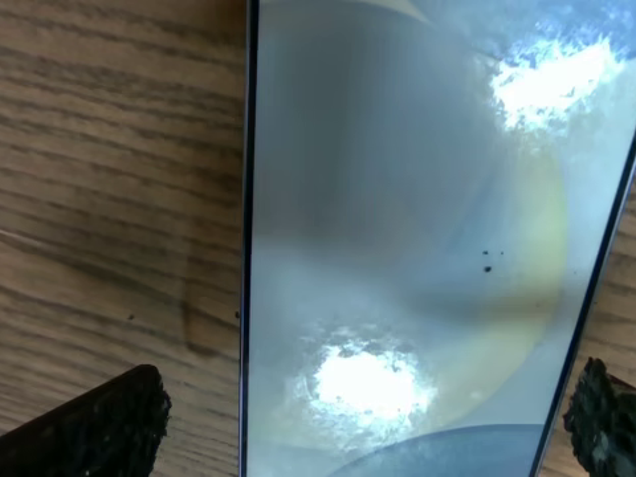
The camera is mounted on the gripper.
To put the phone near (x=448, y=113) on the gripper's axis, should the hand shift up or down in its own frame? up
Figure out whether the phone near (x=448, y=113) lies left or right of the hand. right
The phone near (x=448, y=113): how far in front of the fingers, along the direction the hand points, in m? 0.012
